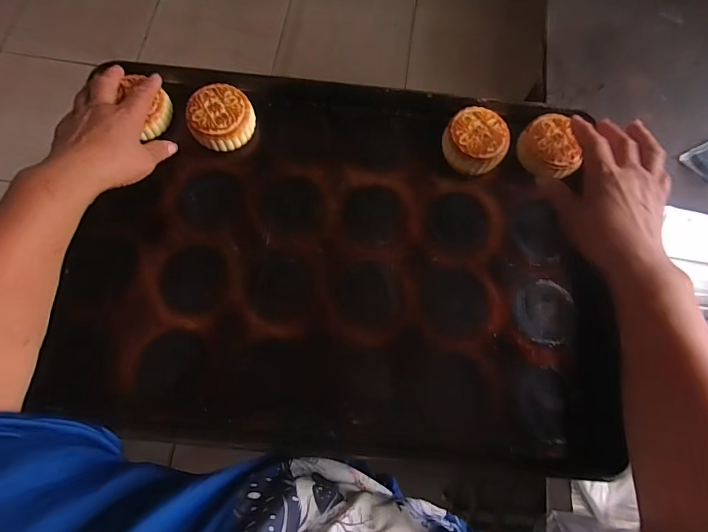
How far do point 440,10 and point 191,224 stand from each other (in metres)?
1.975

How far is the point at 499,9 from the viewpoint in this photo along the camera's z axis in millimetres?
1844

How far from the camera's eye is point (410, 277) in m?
0.400

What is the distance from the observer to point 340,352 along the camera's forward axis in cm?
37.4

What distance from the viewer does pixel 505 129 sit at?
0.424 meters

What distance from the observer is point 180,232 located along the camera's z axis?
411mm

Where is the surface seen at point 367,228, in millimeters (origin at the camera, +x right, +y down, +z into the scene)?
(16, -42, 414)

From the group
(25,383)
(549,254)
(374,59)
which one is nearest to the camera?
(25,383)

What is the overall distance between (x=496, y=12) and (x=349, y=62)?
80.6 cm

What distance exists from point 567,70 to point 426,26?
1.228 m

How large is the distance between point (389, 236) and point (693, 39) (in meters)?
1.067

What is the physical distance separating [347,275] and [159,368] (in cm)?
21.0

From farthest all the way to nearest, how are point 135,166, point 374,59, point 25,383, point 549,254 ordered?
point 374,59 → point 549,254 → point 135,166 → point 25,383

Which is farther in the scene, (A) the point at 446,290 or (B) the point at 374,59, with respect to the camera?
(B) the point at 374,59

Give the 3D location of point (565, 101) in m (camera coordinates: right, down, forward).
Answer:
(0.473, -0.366, 0.819)

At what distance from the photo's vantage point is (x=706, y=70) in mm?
861

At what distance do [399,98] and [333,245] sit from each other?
7.97 inches

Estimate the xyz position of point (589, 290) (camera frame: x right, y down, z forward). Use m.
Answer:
(0.251, 0.026, 0.391)

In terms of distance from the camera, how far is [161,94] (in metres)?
0.425

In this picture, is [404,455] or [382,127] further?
[382,127]

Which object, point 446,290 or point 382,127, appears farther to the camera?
point 382,127

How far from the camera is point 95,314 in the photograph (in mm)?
394

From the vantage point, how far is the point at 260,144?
442mm
